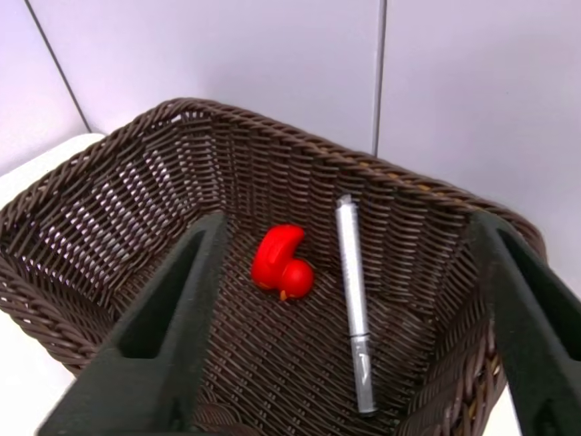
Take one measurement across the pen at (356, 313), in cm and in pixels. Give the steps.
Physical span ≈ 14.3 cm
Opposite edges: (345, 194), (366, 415)
Span in the image = sqrt((366 - 345)^2 + (415 - 194)^2) = 222 px
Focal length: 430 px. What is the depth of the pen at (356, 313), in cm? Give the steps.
Depth = focal length * physical span / span in the image = 430 * 14.3 / 222 = 27.7 cm
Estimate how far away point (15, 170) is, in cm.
47.9
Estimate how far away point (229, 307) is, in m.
0.327
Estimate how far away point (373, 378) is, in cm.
28.2
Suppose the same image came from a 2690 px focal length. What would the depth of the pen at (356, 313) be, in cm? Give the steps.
Depth = focal length * physical span / span in the image = 2690 * 14.3 / 222 = 173.3 cm
